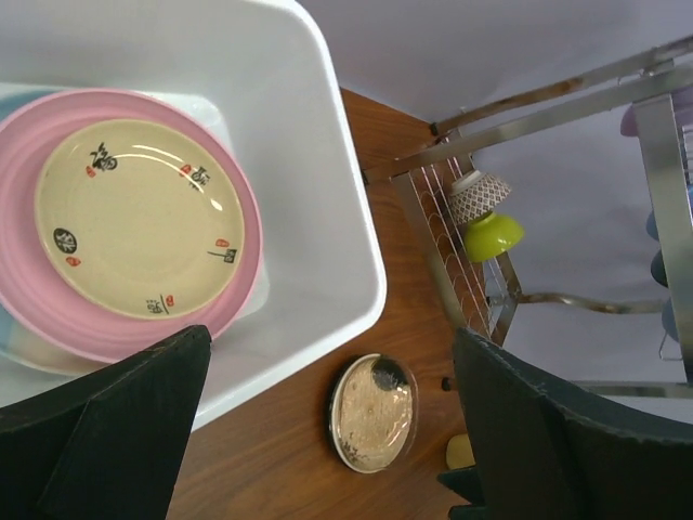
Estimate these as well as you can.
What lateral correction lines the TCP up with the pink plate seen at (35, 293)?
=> 7.5 inches to the left, approximately.
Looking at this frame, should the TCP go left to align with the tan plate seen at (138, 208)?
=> yep
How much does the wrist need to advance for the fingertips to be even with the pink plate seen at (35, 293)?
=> Close to 3.1 inches.
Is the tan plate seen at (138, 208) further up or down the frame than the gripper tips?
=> The tan plate seen at (138, 208) is further up in the frame.
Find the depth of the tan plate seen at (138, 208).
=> Around 12.6 inches.
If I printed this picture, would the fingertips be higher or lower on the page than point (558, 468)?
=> The fingertips are higher in the picture.
